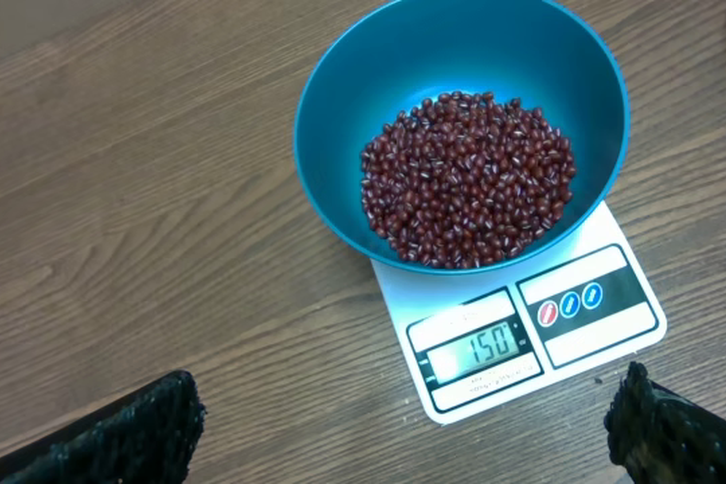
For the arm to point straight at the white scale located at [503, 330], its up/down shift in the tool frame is 91 mm down.
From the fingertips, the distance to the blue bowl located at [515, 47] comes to 234 mm.
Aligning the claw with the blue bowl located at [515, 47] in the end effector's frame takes 61 mm right and 63 mm up.
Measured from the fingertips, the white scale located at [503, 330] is 179 mm away.
